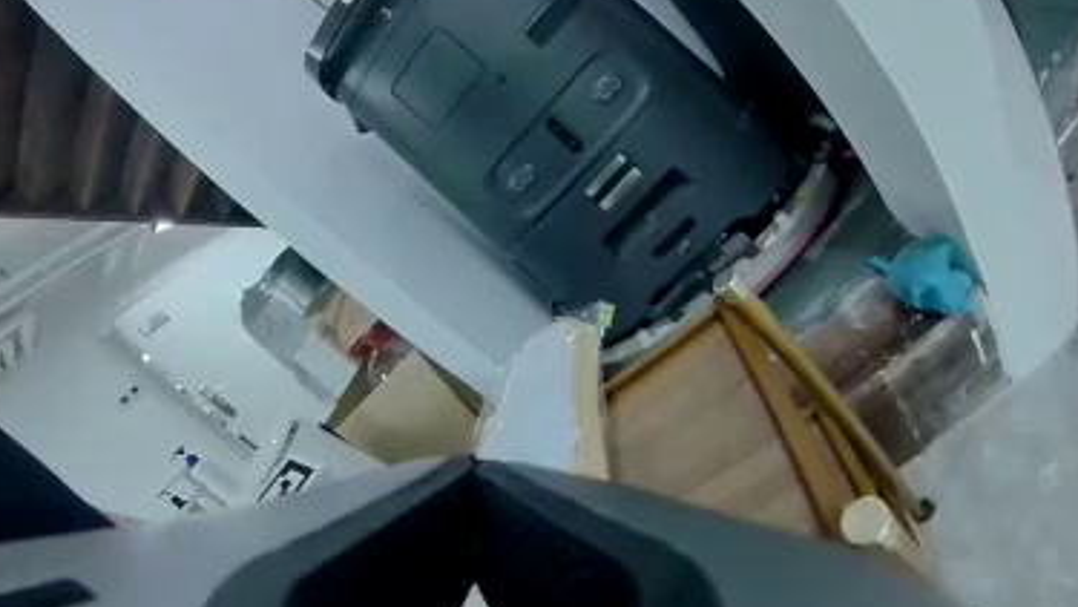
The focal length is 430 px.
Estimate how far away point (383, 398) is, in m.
0.941
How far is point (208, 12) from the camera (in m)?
1.078
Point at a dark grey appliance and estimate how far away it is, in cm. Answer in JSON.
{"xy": [521, 84], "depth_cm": 75.3}
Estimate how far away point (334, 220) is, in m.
0.849
